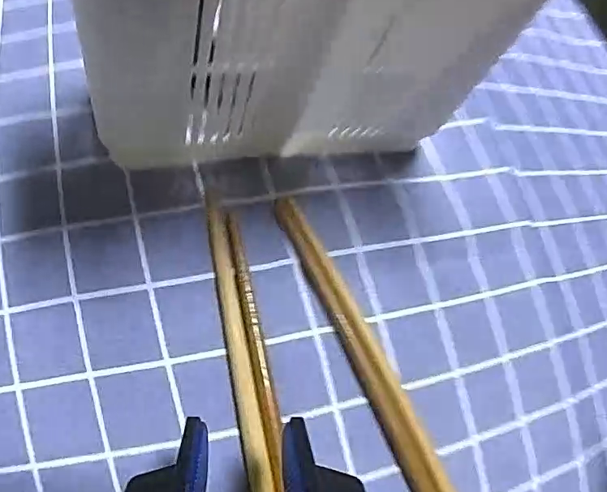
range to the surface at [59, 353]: 5.9 in
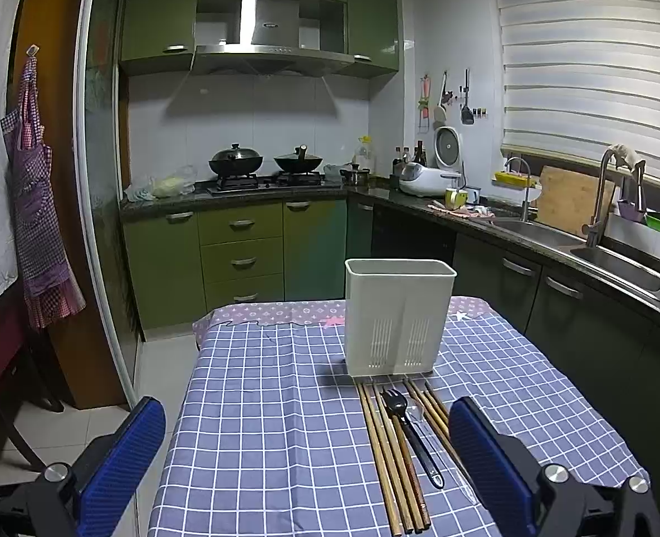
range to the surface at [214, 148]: 82.2 in
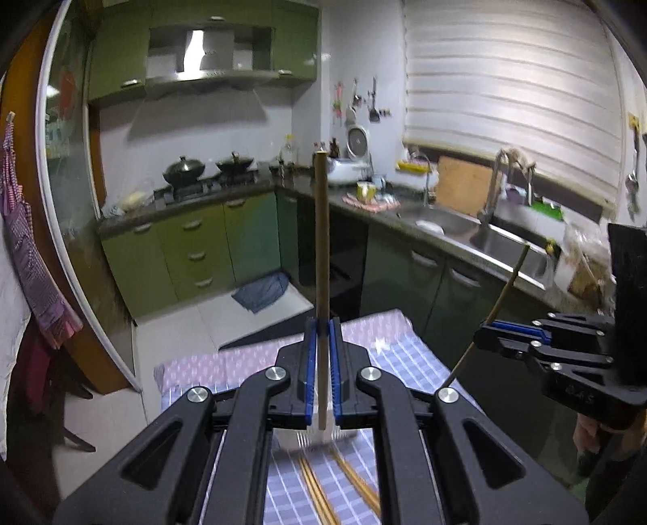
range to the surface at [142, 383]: 42.2 in
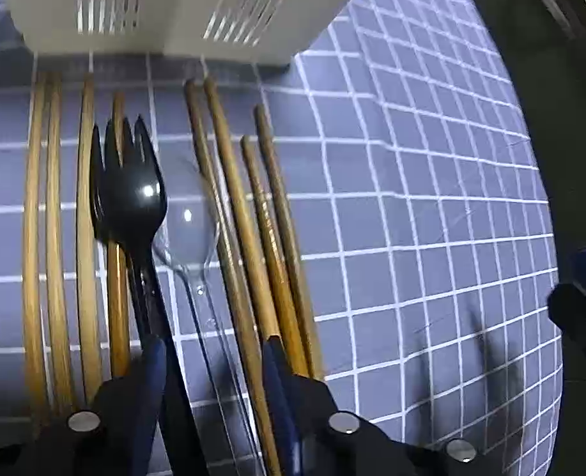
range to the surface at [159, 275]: 5.7 in
